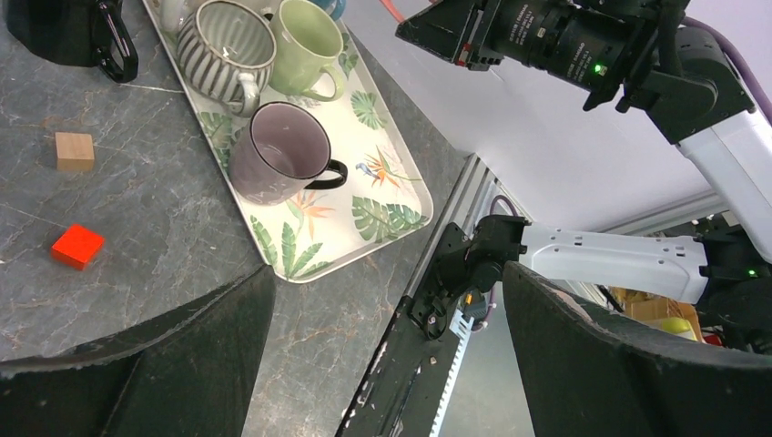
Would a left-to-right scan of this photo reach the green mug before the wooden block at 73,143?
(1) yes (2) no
(2) no
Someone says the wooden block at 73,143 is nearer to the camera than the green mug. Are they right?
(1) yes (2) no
(1) yes
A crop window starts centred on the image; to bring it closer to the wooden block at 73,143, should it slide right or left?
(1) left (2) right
(1) left
